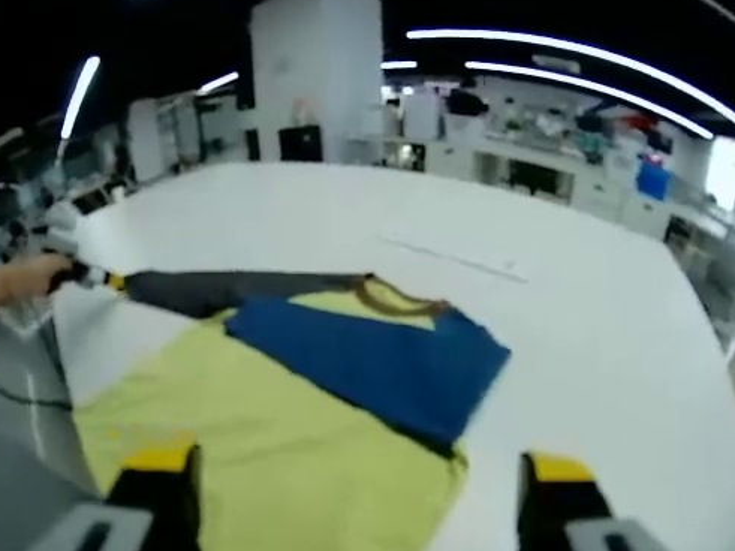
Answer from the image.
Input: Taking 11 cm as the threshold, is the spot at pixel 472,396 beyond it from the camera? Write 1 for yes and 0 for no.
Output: 1
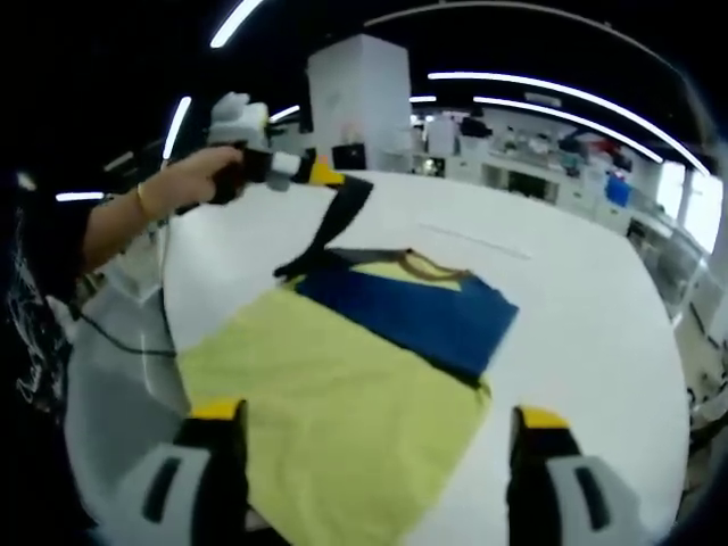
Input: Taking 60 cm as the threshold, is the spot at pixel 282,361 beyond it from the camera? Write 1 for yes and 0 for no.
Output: 0
